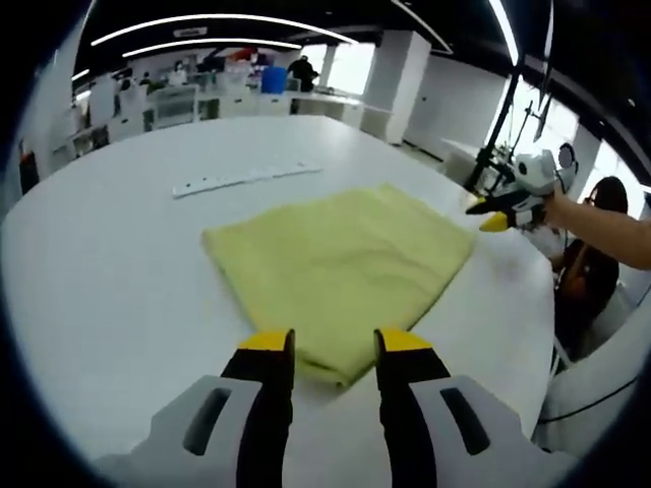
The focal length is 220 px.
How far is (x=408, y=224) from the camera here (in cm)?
33.2

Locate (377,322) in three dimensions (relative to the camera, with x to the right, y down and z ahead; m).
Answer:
(0.041, 0.077, 0.189)

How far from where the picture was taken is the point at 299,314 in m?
0.18

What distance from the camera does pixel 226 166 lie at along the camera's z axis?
379mm

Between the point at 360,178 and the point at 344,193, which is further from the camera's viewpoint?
the point at 360,178

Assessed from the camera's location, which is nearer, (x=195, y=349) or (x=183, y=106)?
(x=195, y=349)

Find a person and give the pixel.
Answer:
(608, 193)

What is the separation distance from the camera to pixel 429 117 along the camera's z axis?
12.522 feet

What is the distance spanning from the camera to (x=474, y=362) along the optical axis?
168 millimetres

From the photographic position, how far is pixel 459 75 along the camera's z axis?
2898mm

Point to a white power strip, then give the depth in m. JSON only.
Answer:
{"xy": [244, 177], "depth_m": 0.356}

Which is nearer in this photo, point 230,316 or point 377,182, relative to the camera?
point 230,316

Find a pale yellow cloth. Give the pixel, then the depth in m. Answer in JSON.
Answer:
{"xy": [337, 259], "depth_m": 0.242}

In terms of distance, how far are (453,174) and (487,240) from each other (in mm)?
1924

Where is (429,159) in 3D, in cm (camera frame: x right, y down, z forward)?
(199.5, -168.0, 396.7)

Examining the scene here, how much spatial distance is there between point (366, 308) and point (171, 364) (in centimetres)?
18.7

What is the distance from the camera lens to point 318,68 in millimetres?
4646

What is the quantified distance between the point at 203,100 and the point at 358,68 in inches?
170.11

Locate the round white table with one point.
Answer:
[102, 295]

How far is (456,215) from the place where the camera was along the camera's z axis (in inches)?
16.70

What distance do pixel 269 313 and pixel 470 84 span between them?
500.9 cm
